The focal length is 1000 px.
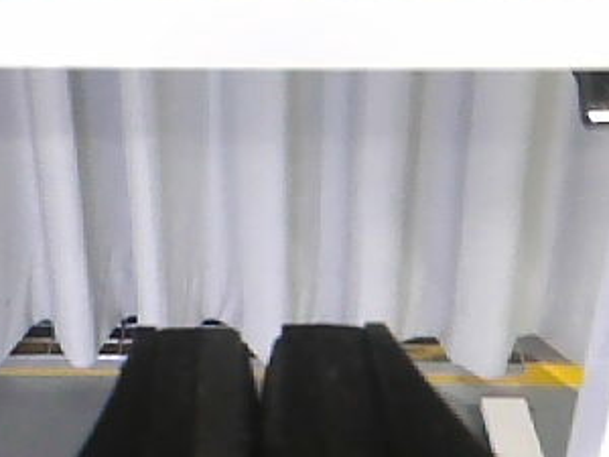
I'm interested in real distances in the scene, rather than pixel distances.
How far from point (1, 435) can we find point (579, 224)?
853mm

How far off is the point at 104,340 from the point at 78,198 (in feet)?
0.869

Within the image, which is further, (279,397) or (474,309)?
(474,309)

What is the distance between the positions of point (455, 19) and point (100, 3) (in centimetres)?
17.0

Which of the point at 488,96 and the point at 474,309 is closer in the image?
the point at 488,96

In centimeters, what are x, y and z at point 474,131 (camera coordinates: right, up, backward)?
(22.3, 12.9, -133.2)

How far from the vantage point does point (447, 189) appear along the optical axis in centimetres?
140.1

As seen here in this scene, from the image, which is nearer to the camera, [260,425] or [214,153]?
[260,425]

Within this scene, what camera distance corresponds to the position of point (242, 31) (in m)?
0.474

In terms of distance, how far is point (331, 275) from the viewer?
58.47 inches

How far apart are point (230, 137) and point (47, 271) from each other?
0.337m

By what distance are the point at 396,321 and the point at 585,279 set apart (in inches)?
10.90

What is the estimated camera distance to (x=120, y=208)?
1393mm

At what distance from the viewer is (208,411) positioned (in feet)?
0.322

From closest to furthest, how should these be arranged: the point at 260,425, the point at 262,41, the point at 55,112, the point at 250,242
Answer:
the point at 260,425 < the point at 262,41 < the point at 55,112 < the point at 250,242

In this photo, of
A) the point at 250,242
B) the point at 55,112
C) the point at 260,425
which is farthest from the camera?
the point at 250,242

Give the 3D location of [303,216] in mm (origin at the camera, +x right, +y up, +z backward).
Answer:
(-2, 17, -1410)

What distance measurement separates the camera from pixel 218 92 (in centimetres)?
130.0

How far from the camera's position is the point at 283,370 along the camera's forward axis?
106 mm

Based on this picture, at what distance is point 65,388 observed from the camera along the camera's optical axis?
1481 millimetres

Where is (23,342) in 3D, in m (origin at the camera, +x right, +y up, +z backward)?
(-0.423, -0.171, -1.523)

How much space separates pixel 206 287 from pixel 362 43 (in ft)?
3.435

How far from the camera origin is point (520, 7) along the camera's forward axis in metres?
0.483
